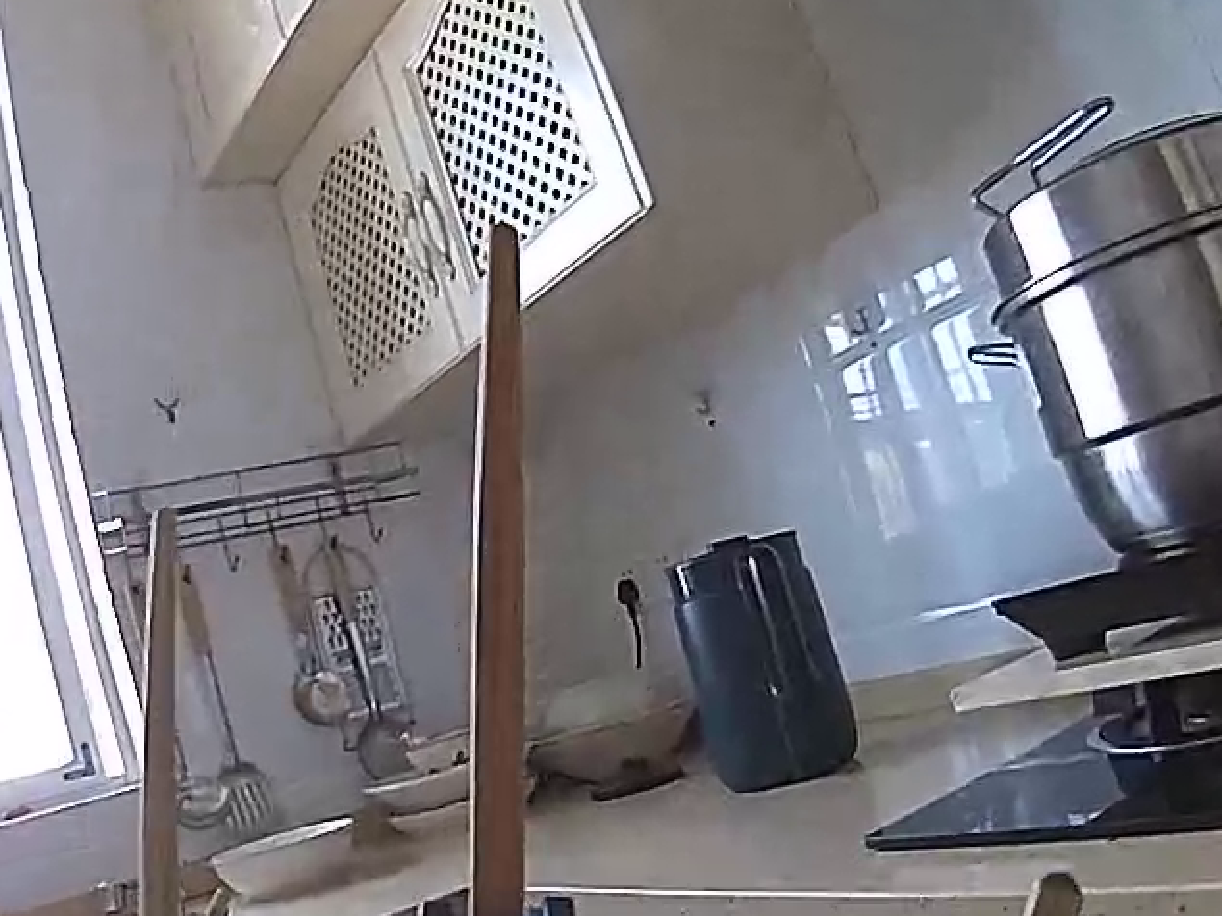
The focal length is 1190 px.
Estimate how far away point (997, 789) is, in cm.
70.9
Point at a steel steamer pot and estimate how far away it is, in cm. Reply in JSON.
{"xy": [1211, 330], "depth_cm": 56.1}
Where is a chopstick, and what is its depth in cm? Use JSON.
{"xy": [493, 641], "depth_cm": 13.7}
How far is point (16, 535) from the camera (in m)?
1.519
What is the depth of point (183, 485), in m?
1.527
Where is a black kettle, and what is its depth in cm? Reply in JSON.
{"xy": [751, 616], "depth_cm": 104.8}
